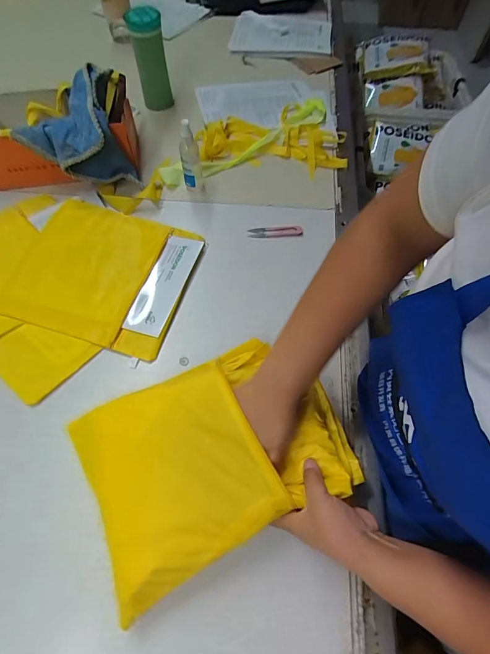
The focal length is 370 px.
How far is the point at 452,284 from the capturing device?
0.251 meters

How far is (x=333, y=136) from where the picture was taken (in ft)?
2.967

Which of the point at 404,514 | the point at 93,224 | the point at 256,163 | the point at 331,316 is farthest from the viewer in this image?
the point at 256,163

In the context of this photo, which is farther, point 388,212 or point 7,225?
point 7,225

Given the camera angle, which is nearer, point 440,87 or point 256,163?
point 256,163

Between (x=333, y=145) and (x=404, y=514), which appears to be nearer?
(x=404, y=514)

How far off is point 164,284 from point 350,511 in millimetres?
450

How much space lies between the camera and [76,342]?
1.949 feet

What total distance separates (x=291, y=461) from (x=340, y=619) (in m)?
0.181

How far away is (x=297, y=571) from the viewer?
17.49 inches

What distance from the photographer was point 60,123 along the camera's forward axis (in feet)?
2.287

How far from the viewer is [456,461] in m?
0.255

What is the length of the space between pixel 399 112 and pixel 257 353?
82.88 inches

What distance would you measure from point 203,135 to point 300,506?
31.20 inches

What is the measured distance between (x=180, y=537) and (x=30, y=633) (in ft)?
0.654

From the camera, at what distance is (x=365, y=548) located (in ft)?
1.188

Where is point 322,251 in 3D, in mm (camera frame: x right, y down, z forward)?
(148, -144, 716)

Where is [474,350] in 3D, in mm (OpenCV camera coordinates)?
(143, 15, 232)

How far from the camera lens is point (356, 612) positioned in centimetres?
42.7

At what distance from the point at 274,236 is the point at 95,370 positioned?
40.0cm

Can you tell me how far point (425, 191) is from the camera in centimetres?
30.9

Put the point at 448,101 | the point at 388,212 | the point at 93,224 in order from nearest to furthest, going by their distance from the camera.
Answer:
the point at 388,212
the point at 93,224
the point at 448,101

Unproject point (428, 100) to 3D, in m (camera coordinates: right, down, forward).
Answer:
(1.092, -1.350, 2.221)
